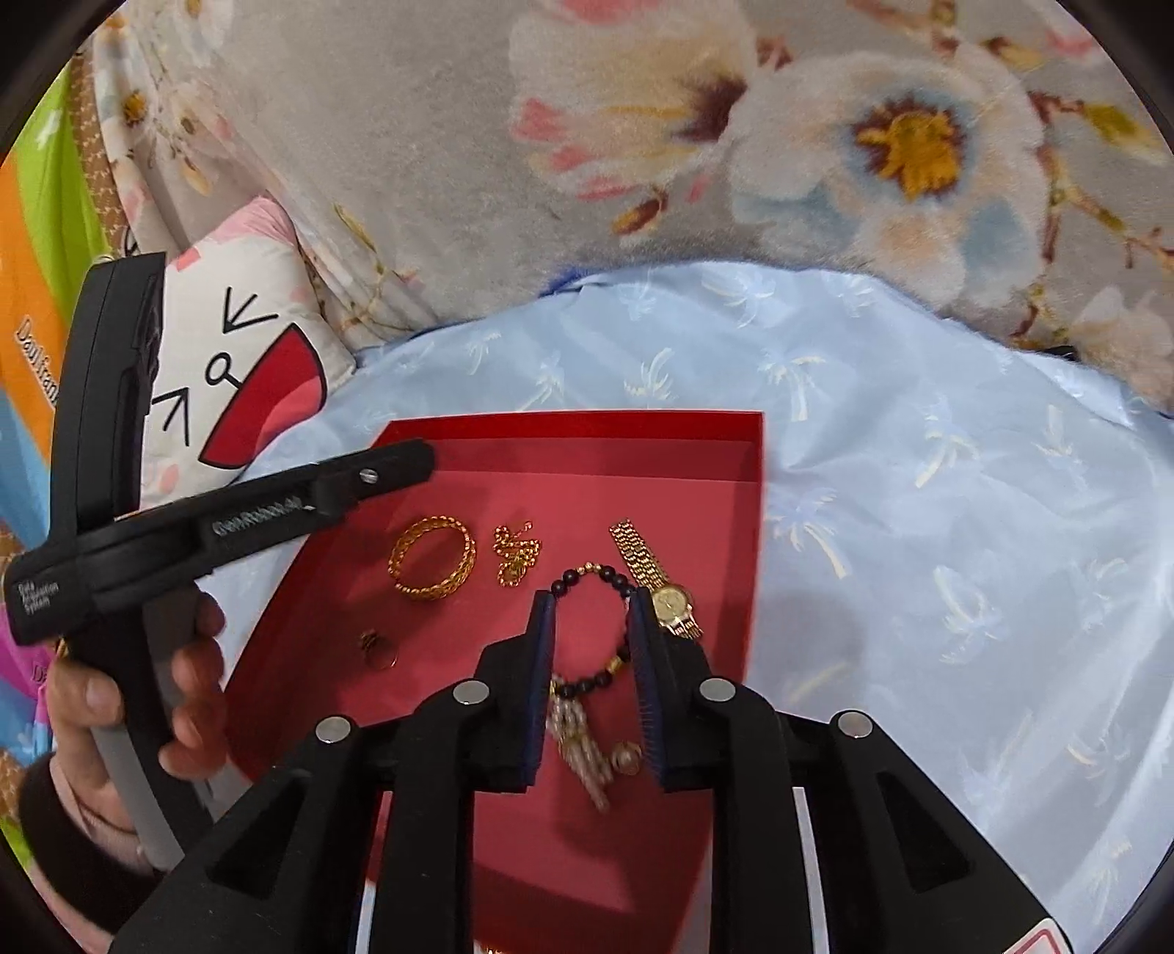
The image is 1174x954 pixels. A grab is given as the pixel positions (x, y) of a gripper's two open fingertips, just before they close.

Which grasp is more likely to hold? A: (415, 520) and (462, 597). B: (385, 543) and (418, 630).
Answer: A

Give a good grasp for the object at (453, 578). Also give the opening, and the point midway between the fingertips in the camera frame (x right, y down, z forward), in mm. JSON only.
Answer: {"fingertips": [[386, 602], [476, 516]], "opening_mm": 78, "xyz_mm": [-96, 39, 262]}

